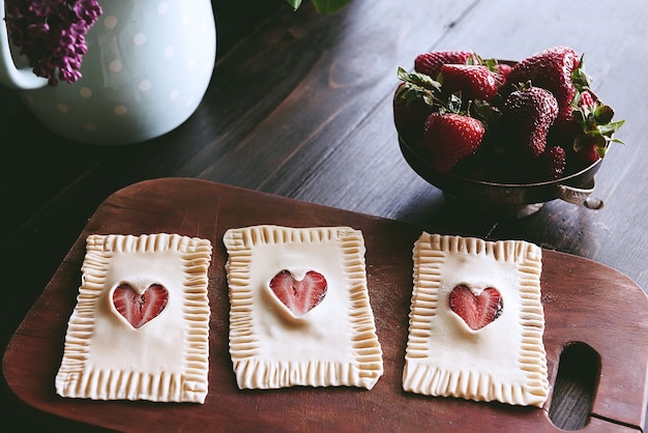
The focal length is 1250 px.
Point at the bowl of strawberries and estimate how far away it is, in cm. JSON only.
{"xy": [503, 127], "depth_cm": 81.0}
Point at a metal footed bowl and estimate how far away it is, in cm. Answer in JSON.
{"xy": [506, 192], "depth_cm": 81.4}
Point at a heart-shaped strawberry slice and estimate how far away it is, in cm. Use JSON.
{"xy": [299, 290], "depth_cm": 79.1}
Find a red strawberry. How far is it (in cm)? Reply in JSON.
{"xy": [550, 75], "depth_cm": 81.6}
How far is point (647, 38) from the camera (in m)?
1.029
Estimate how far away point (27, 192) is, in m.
0.902
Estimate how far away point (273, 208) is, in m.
0.852
